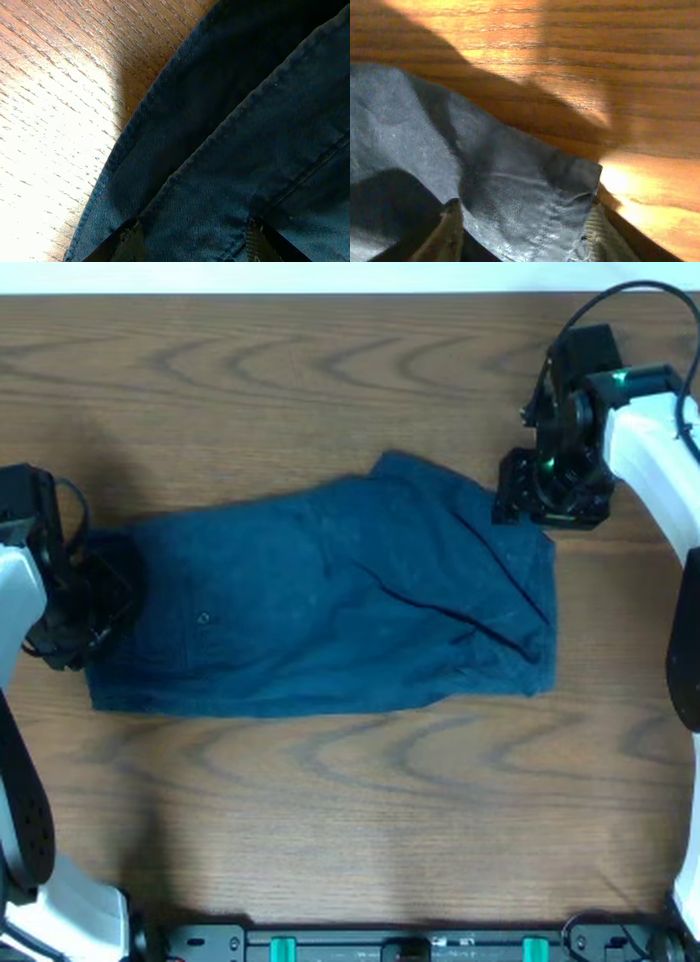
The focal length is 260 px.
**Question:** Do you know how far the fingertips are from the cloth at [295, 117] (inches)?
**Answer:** 2.4 in.

